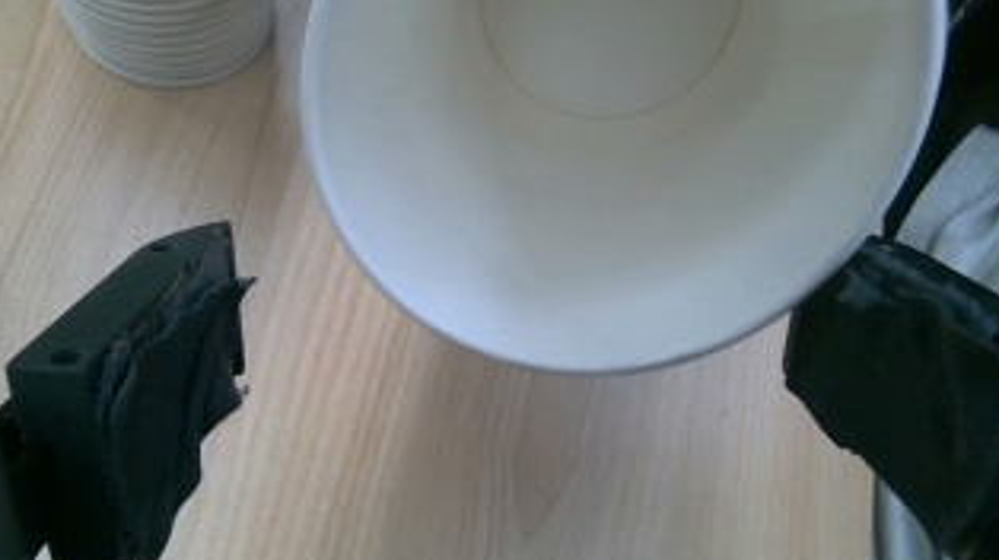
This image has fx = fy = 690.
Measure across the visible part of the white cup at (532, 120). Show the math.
Real size ≈ 7.7 cm
Endpoints: (307, 120), (927, 120)
Apparent size = 927 - 307 = 620 px
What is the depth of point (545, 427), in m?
0.234
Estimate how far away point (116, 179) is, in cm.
22.9
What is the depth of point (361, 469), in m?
0.217
